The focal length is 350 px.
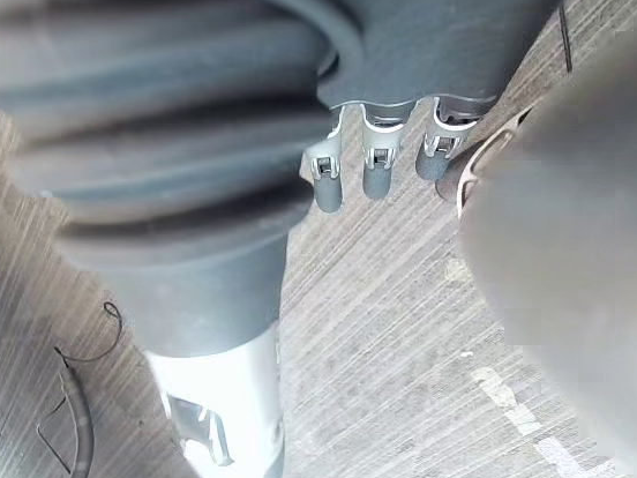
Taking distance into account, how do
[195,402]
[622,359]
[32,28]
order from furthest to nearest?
[622,359]
[195,402]
[32,28]

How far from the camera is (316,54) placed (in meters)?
0.057

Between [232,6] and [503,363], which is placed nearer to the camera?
[232,6]

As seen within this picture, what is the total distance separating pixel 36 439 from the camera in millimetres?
1208

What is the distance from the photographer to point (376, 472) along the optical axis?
77.9cm

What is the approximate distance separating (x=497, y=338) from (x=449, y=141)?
22.94 inches

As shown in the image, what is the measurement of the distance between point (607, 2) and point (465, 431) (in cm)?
73.7

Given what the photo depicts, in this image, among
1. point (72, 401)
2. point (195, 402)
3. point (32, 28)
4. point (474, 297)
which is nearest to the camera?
point (32, 28)

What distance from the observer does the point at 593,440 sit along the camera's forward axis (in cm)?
62.1

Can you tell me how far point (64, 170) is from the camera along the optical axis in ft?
0.147

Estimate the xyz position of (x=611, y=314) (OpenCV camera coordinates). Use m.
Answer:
(0.080, 0.021, 0.095)

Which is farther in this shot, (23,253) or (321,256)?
(23,253)

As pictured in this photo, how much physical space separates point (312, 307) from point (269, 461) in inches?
26.05

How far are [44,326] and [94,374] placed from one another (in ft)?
0.739

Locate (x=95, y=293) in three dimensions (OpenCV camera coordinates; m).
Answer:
(-0.621, 0.153, 0.948)

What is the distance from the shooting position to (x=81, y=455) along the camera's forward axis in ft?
3.206

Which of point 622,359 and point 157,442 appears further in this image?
point 157,442

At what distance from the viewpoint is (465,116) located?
0.121 meters

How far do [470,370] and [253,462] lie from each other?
2.262 feet

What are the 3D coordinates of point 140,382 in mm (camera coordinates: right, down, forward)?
(-514, 415, 966)

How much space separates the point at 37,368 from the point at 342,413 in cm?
105.7

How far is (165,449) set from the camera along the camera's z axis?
99.5cm

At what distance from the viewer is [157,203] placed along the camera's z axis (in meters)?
0.047
